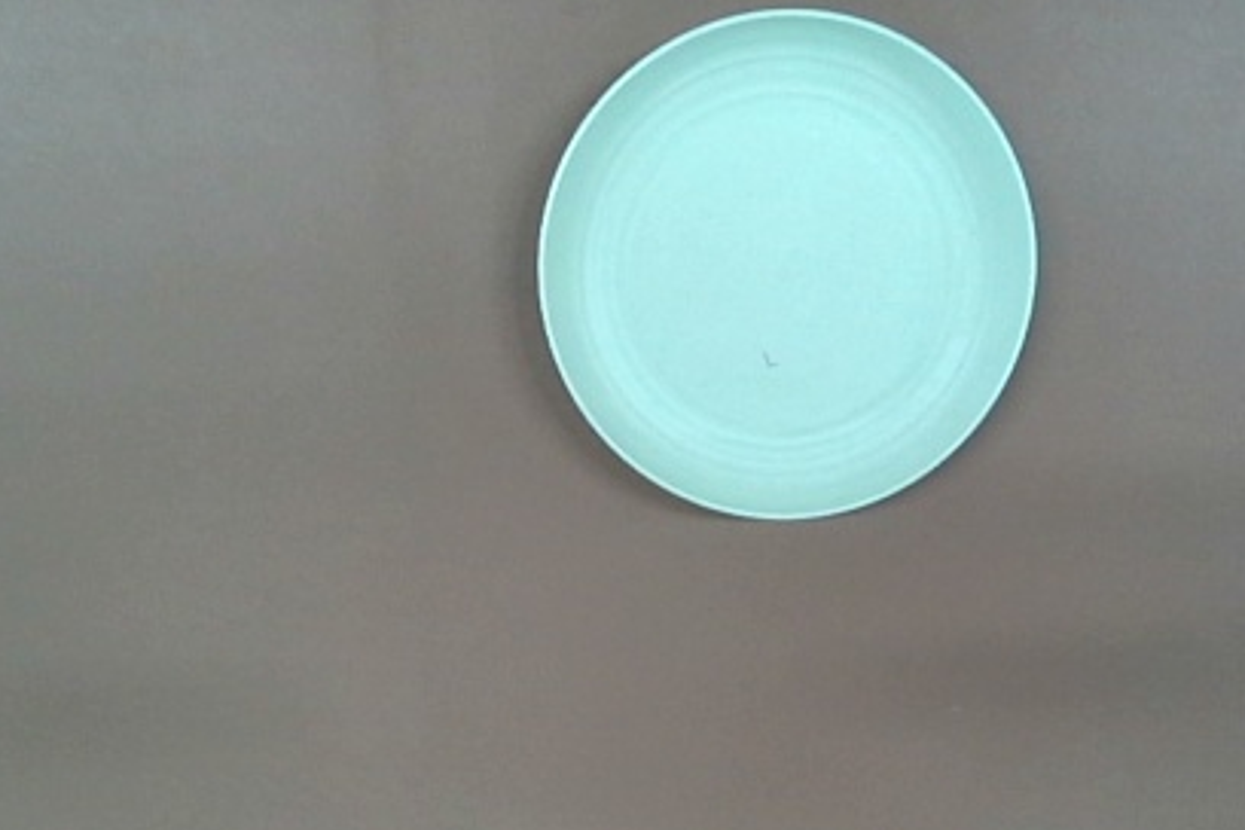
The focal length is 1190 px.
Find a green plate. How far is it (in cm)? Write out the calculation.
Position in the image: (791, 257)
Edge pixels: (788, 10), (788, 517)
Span in pixels = 517 - 10 = 507 px
Actual span ~ 22.6 cm
Distance from the camera = focal length * actual span / span in pixels = 1190 * 22.6 / 507 = 53.0 cm
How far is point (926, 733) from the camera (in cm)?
60.5
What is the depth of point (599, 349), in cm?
54.7
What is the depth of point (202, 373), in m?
0.55
